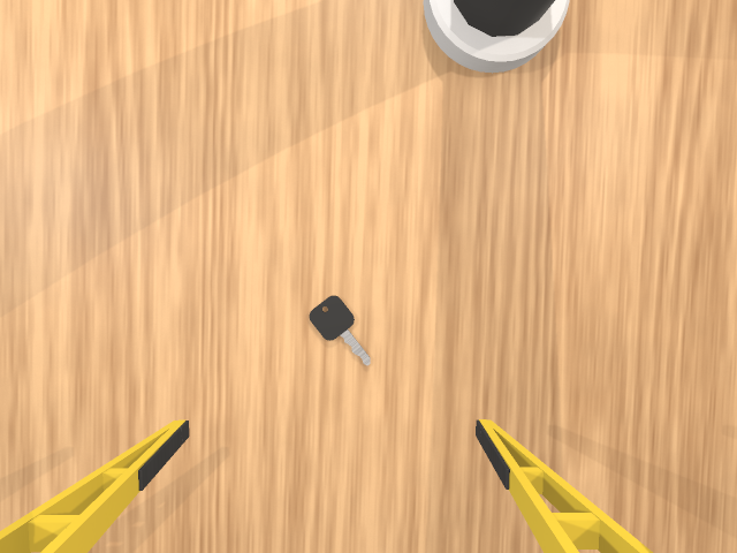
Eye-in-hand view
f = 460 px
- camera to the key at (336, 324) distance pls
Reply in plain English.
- The key at (336, 324) appears at a camera distance of 30.2 cm.
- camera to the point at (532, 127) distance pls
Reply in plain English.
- The point at (532, 127) appears at a camera distance of 30.8 cm.
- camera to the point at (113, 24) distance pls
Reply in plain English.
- The point at (113, 24) appears at a camera distance of 29.1 cm.
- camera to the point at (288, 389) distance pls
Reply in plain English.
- The point at (288, 389) appears at a camera distance of 30.6 cm.
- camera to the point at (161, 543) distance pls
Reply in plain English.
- The point at (161, 543) appears at a camera distance of 30.5 cm.
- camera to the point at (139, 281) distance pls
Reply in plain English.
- The point at (139, 281) appears at a camera distance of 29.8 cm.
